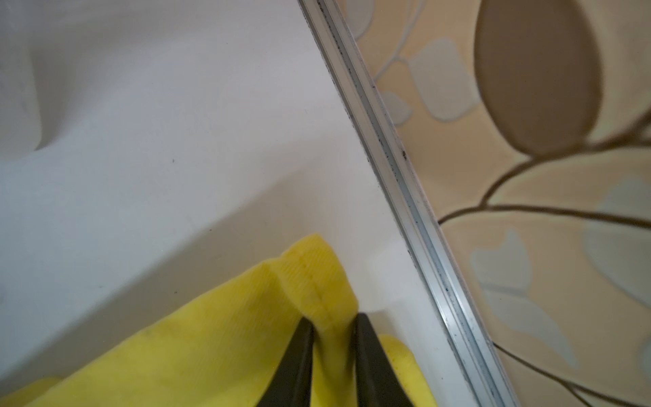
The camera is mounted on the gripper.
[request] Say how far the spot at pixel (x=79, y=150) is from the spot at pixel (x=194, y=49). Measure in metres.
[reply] roughly 0.093 metres
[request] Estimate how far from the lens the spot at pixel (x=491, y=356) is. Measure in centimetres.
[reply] roughly 22.9 centimetres
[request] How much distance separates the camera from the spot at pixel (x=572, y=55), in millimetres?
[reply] roughly 117 millimetres
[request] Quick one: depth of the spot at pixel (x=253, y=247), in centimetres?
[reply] roughly 14.9 centimetres
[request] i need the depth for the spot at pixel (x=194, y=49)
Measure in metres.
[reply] roughly 0.162 metres
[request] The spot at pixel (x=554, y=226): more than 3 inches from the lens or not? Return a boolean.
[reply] true
